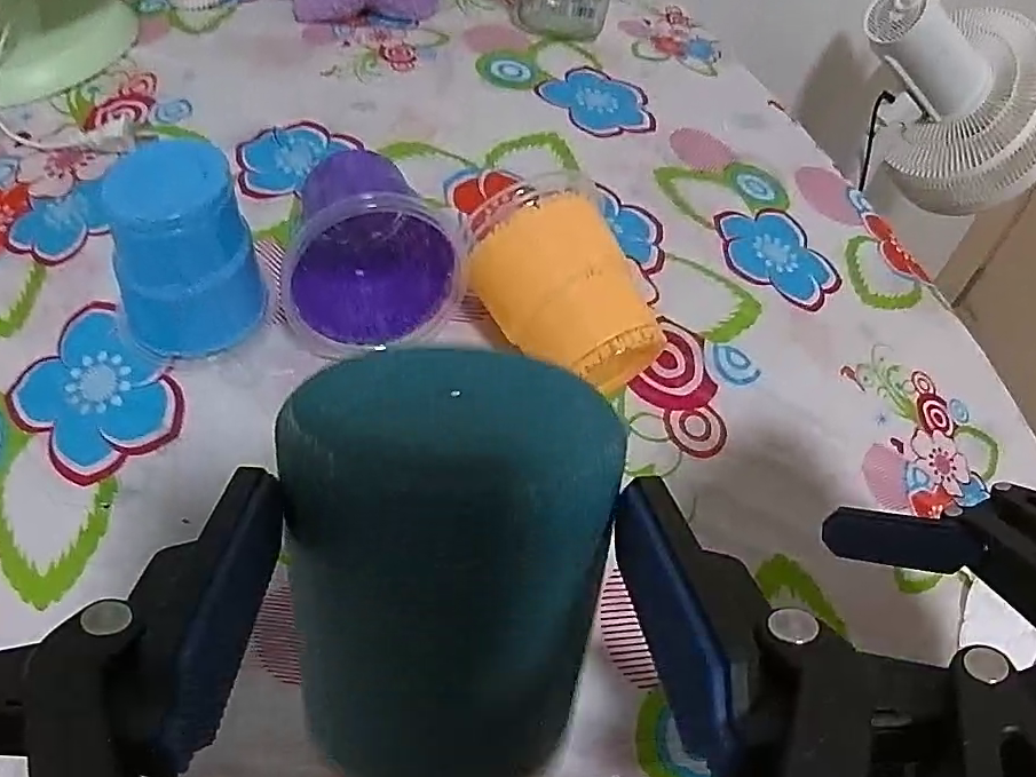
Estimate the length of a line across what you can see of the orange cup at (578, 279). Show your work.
Actual size ≈ 5.9 cm
Edge pixels: (498, 324), (623, 255)
Size in the image = √((623 - 498)² + (324 - 255)²) = 143 px
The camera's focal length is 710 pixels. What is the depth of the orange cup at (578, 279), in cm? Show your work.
Distance from the camera = focal length × actual size / size in the image = 710 × 5.9 / 143 = 29.3 cm
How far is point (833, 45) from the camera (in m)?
0.788
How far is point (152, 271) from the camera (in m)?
0.261
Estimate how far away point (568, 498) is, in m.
0.105
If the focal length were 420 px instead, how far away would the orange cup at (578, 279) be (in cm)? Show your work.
Distance from the camera = focal length × actual size / size in the image = 420 × 5.9 / 143 = 17.3 cm
